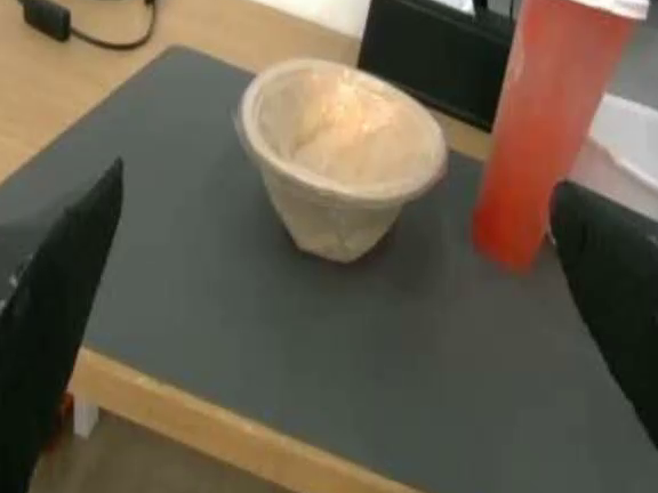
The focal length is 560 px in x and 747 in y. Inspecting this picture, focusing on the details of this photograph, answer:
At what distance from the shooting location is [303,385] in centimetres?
31.6

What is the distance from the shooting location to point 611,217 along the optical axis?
0.365 ft

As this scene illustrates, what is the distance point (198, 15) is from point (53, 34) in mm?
226

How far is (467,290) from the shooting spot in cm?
42.9

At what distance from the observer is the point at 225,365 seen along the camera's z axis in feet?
1.014

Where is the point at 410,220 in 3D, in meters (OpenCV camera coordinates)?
(0.070, -0.017, 0.486)

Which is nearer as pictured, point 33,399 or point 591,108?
point 33,399

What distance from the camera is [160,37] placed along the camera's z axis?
643mm

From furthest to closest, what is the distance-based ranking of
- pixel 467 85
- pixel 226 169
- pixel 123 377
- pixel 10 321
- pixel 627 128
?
pixel 467 85 → pixel 627 128 → pixel 226 169 → pixel 123 377 → pixel 10 321

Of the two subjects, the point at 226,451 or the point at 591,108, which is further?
the point at 591,108

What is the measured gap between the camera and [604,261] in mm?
112

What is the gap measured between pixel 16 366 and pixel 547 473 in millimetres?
301

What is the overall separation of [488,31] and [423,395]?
45.8 cm

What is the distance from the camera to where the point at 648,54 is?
9.189 ft

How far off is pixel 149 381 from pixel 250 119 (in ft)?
0.478

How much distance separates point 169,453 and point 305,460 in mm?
1052

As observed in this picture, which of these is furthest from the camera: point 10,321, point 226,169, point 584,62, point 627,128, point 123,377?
point 627,128

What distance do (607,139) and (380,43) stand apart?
0.900 feet

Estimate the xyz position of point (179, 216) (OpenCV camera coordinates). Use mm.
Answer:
(-107, -16, 393)

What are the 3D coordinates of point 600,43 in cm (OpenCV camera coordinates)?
(18.6, -10.5, 38.9)

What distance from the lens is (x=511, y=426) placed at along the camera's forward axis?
1.110ft

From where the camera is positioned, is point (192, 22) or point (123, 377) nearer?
point (123, 377)

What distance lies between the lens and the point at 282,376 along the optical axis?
0.316 meters
